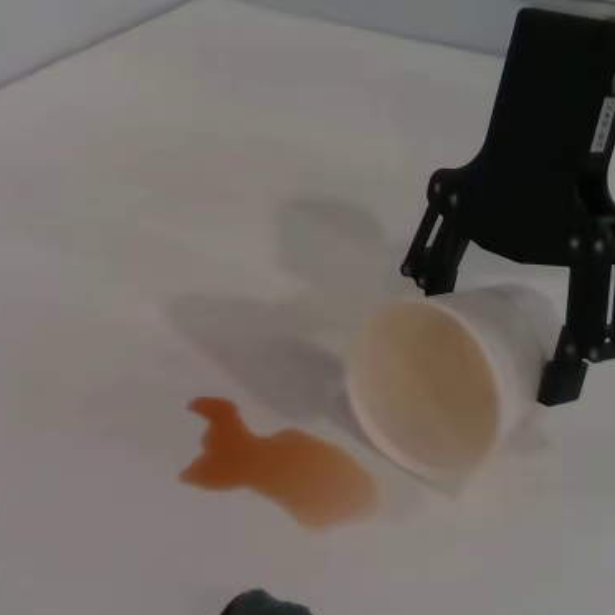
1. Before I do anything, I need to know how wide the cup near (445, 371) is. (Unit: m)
0.076 m.
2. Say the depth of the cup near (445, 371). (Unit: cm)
40.8 cm.
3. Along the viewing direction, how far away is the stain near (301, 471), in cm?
40.1 cm.
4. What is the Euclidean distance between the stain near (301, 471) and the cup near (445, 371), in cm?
7.1 cm.
